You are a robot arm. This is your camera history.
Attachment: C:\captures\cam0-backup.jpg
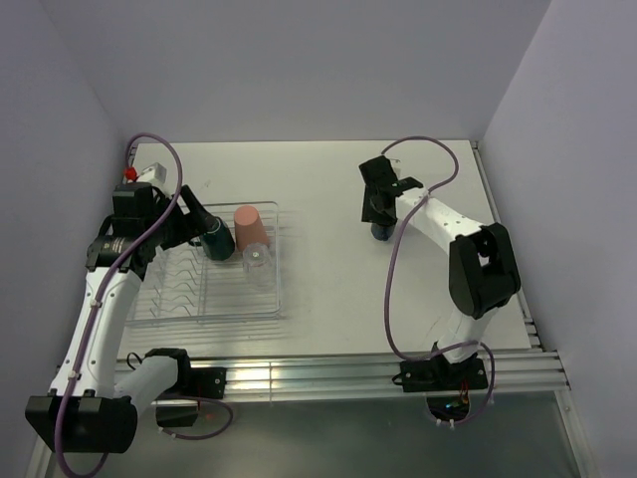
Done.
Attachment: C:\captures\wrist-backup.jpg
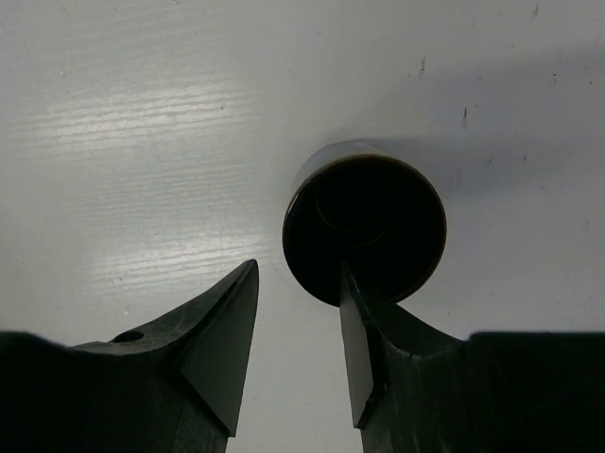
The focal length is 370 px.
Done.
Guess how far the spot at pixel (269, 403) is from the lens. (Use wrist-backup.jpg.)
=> 264 millimetres
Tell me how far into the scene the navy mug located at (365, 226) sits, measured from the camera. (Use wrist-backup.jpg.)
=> 206 millimetres
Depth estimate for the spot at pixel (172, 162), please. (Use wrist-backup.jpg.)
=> 213 millimetres
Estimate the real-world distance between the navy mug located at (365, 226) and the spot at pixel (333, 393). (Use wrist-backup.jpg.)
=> 131 millimetres
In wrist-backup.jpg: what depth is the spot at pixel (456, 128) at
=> 206 millimetres
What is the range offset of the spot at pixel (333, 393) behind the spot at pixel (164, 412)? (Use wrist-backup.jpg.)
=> 200 millimetres
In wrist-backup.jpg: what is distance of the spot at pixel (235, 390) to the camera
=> 110 millimetres
